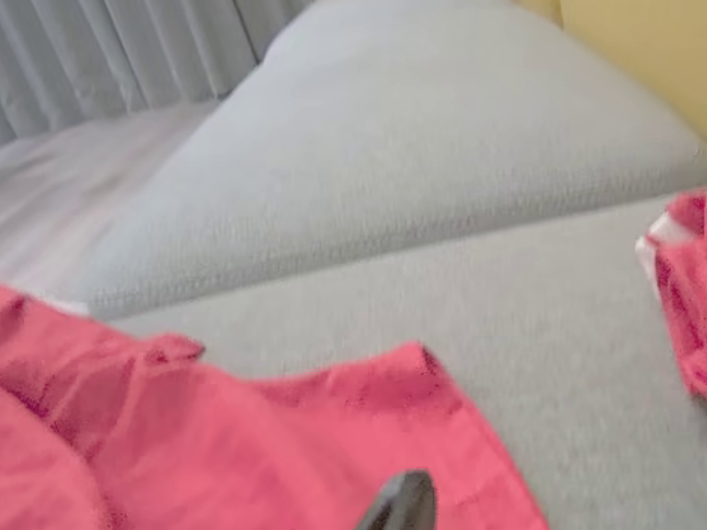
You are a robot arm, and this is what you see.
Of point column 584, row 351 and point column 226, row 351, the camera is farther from point column 226, row 351.
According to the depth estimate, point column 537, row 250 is 14.7 inches from the camera.
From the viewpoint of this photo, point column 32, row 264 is 81.0 inches away.
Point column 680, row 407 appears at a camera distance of 8.6 inches.
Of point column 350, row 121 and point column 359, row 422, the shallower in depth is point column 359, row 422.
